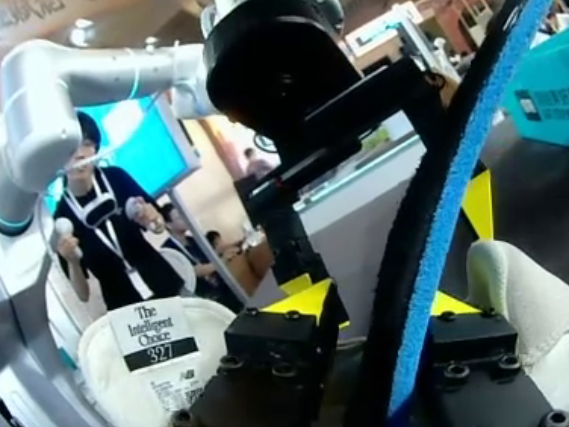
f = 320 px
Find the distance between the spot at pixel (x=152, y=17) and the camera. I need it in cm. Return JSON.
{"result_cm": 406.3}
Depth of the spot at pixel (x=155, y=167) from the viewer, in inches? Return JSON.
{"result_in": 57.5}
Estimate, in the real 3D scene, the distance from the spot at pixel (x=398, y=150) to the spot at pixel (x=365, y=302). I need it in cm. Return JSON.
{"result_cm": 97.2}
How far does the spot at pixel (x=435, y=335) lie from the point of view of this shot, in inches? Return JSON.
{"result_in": 2.9}
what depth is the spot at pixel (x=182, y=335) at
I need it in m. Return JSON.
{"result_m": 0.140}
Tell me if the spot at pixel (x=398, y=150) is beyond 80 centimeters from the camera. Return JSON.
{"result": true}
